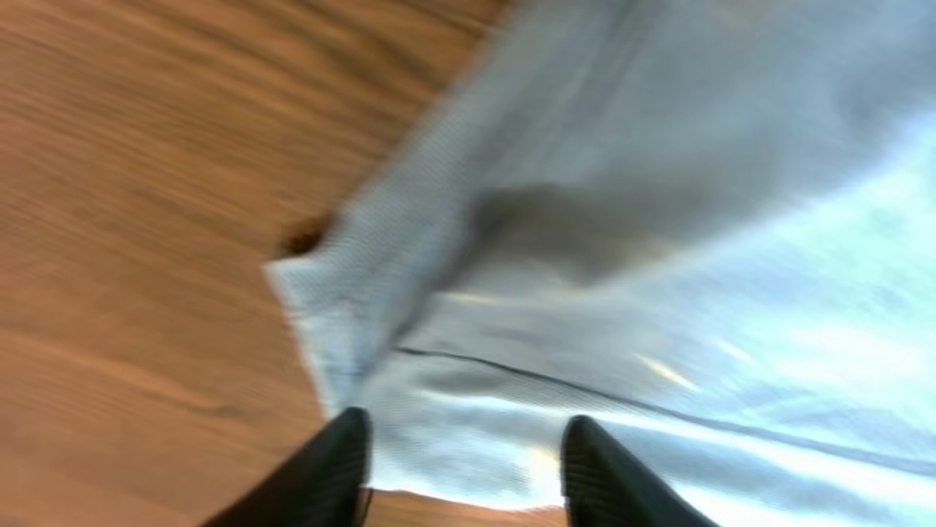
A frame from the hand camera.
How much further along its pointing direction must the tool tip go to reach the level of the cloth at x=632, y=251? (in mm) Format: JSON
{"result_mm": 35}
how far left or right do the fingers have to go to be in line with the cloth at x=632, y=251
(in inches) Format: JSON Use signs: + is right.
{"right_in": 1.6}
